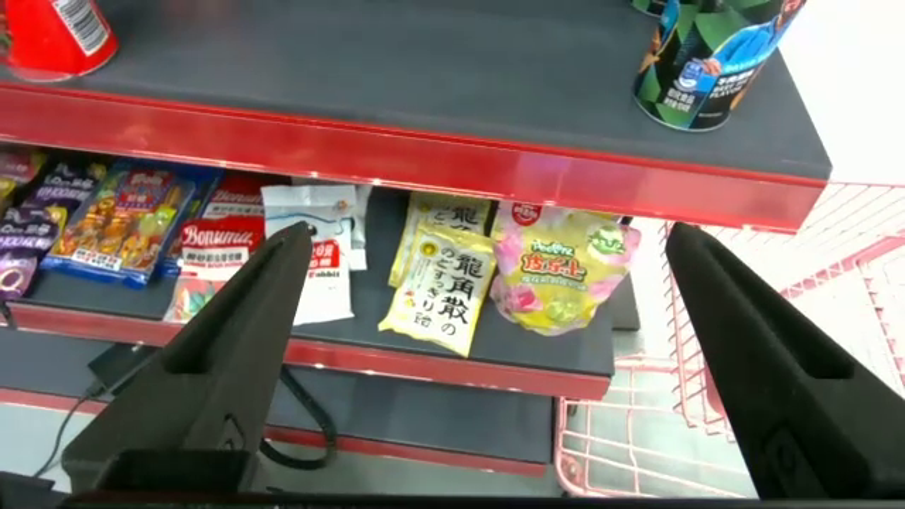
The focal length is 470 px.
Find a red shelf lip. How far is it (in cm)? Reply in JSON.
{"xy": [54, 118], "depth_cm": 31.0}
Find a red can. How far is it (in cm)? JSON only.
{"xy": [61, 34], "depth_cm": 28.2}
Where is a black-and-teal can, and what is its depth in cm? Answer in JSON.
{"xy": [717, 36], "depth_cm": 25.5}
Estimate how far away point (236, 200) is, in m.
0.758
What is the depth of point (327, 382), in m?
1.034
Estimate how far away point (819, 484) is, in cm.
7.1
